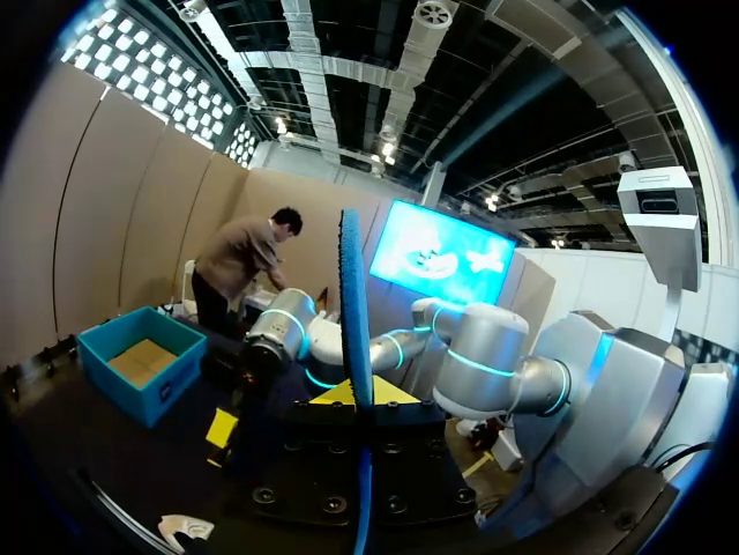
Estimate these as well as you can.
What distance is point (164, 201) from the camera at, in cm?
157.6cm

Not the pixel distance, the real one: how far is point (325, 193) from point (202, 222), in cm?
144.8cm

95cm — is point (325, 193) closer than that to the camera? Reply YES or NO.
NO

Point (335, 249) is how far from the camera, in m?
2.314m

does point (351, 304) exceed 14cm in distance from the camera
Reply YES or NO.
NO

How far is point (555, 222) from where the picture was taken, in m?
5.064m

